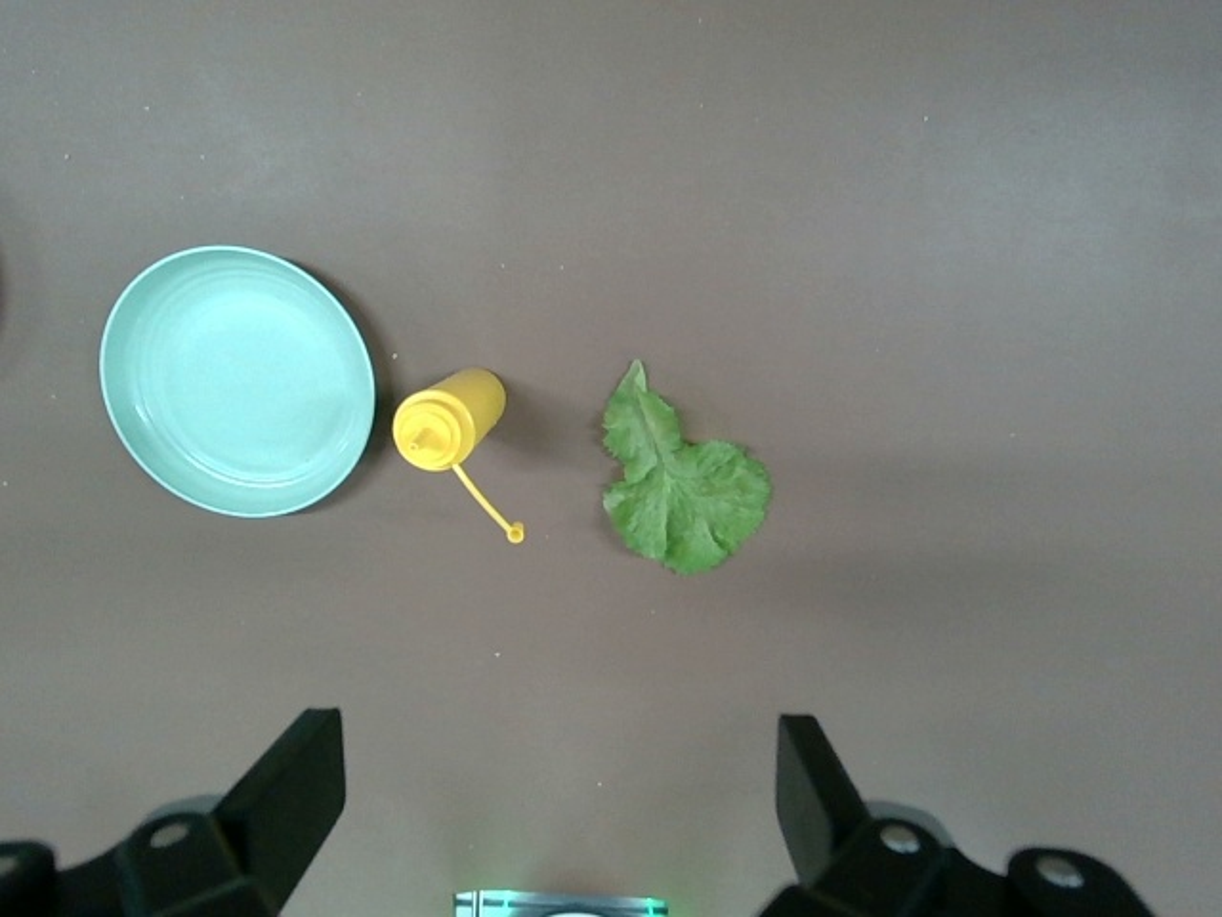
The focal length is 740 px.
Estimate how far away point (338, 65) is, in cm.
50.5
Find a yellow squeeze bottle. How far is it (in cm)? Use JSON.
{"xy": [443, 421], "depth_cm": 41.1}
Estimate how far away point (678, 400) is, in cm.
56.3
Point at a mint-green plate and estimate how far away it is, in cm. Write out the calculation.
Location: (235, 363)
Edges: (102, 382), (373, 382)
Span in pixels = 373 - 102 = 271 px
Actual span ≈ 19.8 cm
Depth = focal length × actual span / span in pixels = 740 × 19.8 / 271 = 54.1 cm
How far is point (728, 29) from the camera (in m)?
0.500
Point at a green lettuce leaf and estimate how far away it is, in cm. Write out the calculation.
Location: (684, 505)
Edges: (603, 428), (740, 543)
Span in pixels = √((740 - 603)² + (543 - 428)²) = 179 px
Actual span ≈ 14.2 cm
Depth = focal length × actual span / span in pixels = 740 × 14.2 / 179 = 58.7 cm
